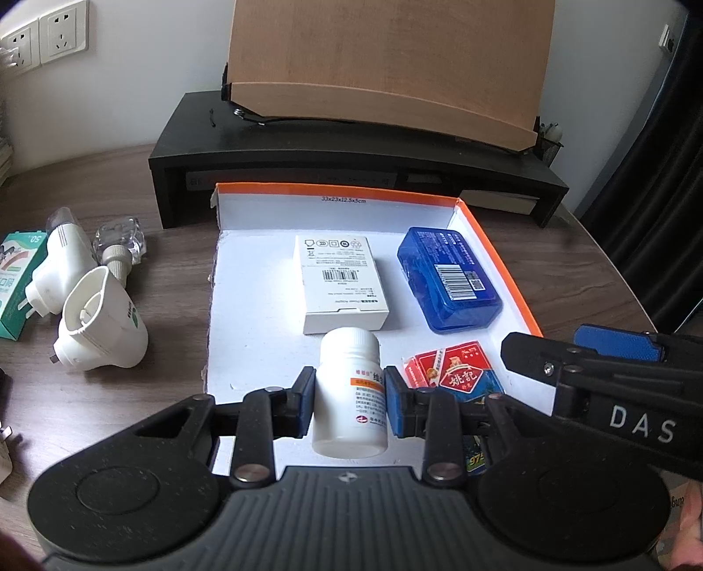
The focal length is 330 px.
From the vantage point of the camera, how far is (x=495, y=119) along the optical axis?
330mm

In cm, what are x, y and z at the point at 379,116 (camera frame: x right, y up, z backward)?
(3.1, 18.9, -29.9)

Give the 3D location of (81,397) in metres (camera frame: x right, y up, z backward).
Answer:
(-0.185, -0.067, -0.161)

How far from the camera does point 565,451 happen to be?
5.8cm

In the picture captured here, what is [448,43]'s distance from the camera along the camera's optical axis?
26.9 cm

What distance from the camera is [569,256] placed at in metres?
0.389

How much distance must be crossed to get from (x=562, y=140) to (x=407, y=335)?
647mm

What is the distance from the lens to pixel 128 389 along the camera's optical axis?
176mm

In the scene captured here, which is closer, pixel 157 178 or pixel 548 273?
pixel 157 178

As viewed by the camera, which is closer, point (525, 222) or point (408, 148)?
point (408, 148)

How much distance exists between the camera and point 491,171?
31.8 cm

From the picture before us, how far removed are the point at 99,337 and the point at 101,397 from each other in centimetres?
5.6

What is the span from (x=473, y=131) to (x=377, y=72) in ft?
0.444

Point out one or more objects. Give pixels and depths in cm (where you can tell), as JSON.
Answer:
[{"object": "green packet", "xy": [18, 281]}, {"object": "clear glass bottle", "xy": [121, 242]}, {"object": "white pill bottle", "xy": [349, 352], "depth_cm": 14.4}]

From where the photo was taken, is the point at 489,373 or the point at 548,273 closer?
the point at 489,373

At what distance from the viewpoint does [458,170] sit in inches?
12.19

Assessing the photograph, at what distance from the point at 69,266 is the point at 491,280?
1.103 feet

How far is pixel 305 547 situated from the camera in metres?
0.041
